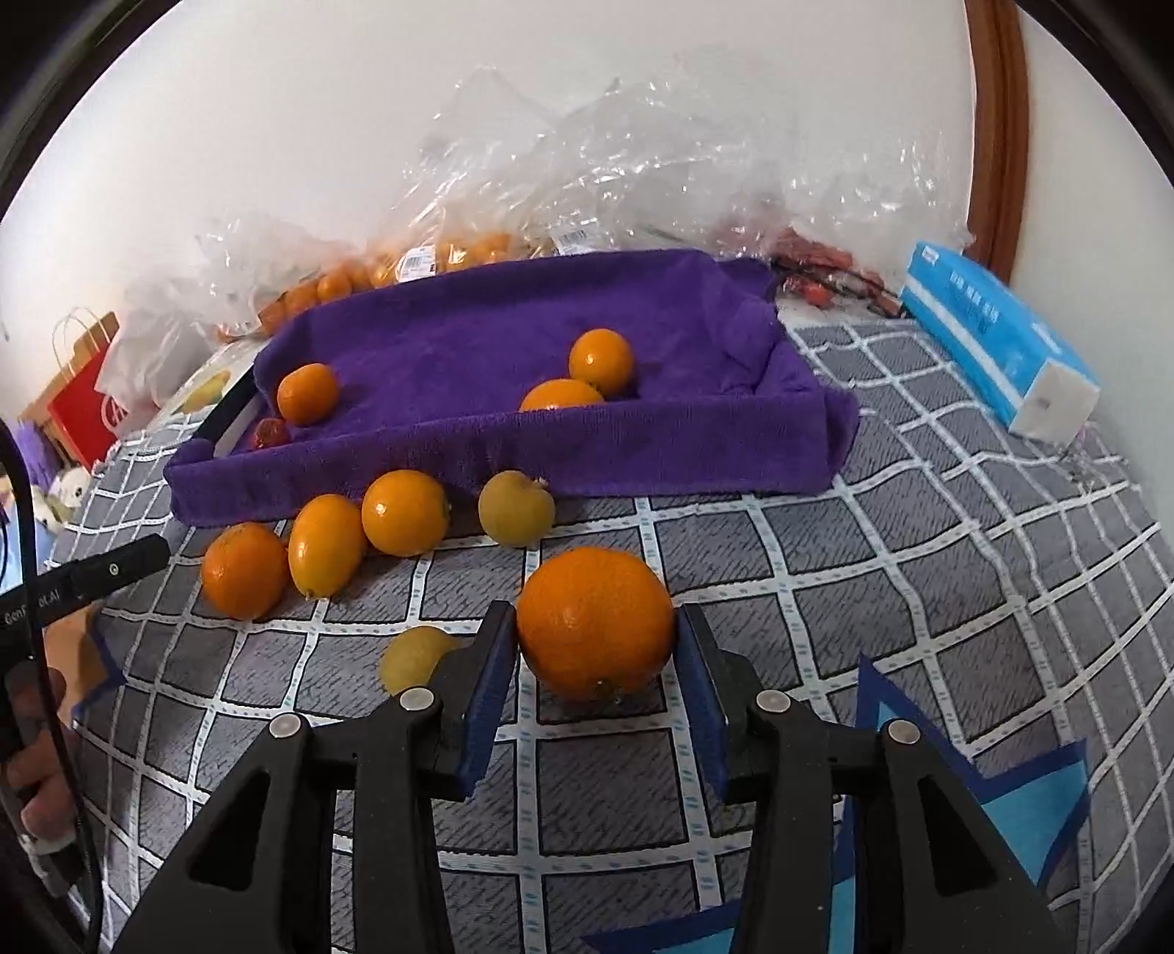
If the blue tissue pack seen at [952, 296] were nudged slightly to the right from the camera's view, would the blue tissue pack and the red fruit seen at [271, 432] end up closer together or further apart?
further apart
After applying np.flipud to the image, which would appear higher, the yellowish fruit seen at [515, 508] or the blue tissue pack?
the yellowish fruit
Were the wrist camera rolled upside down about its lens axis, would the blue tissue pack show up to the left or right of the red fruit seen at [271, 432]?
left
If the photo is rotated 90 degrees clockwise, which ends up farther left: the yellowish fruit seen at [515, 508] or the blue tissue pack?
the yellowish fruit
